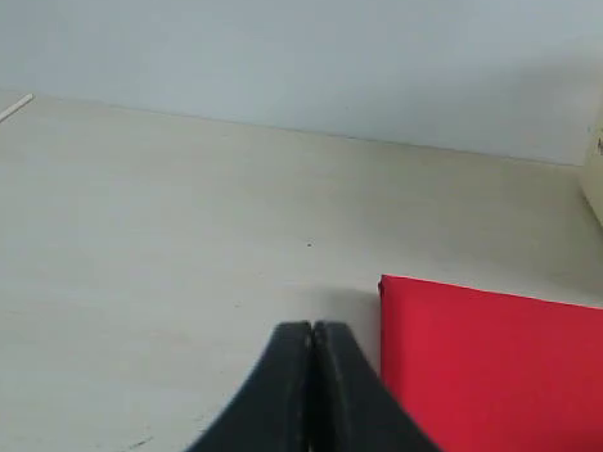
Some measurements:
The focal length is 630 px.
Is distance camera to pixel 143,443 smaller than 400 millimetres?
Yes.
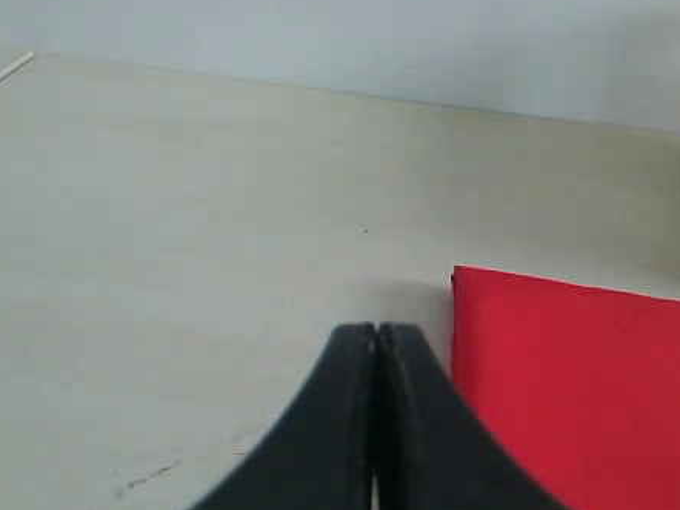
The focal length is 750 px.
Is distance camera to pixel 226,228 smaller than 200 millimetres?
No.
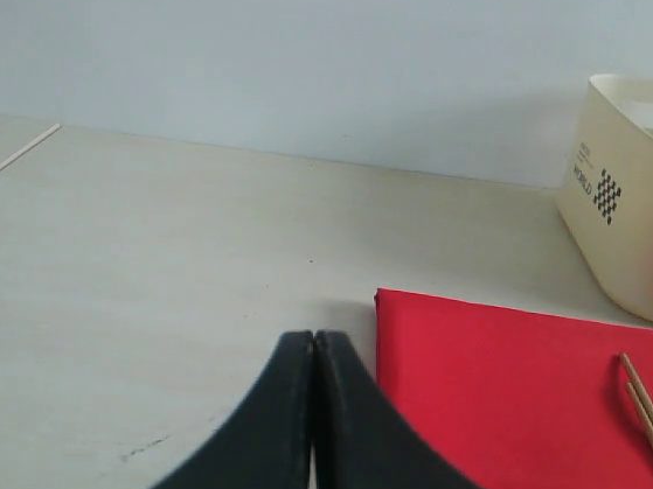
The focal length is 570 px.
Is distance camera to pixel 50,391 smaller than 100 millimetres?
No.
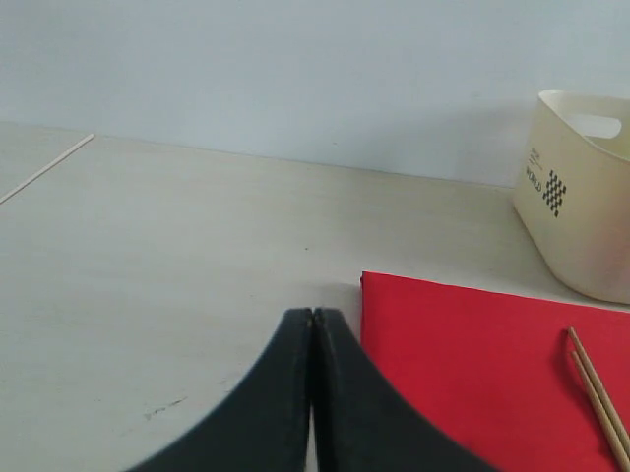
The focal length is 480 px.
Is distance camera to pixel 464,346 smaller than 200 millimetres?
No.
